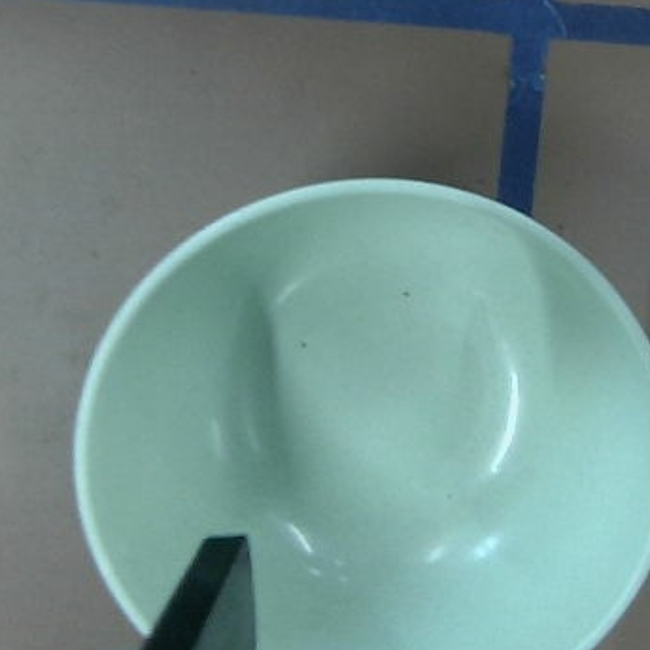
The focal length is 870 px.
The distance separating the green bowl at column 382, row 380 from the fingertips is 9.5 cm.
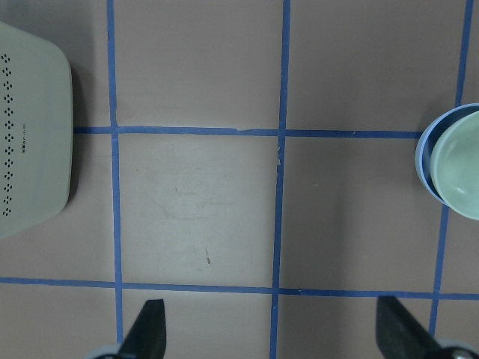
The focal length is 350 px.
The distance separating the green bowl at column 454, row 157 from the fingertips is 43.7 cm.
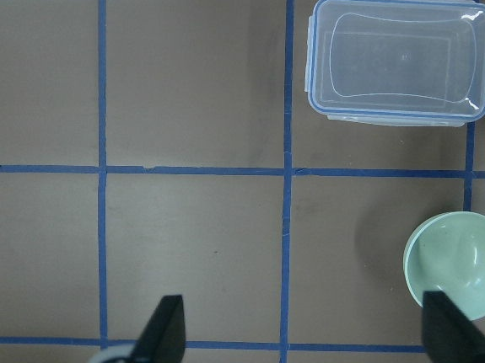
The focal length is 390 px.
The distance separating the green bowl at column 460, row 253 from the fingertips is 43.2 cm.
